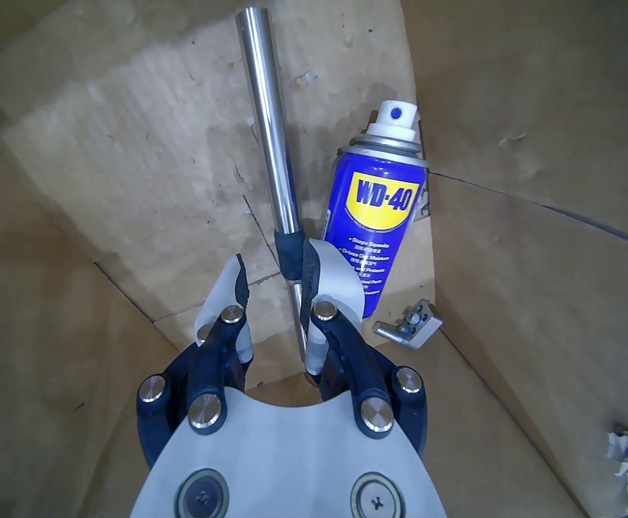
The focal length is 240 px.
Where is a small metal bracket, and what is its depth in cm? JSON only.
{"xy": [419, 323], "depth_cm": 18.3}
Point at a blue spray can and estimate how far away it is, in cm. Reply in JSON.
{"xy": [380, 169], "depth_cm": 10.3}
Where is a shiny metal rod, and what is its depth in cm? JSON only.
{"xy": [253, 20], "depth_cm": 9.4}
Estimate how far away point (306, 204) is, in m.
0.153
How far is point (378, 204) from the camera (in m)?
0.109
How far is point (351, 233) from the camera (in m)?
0.118
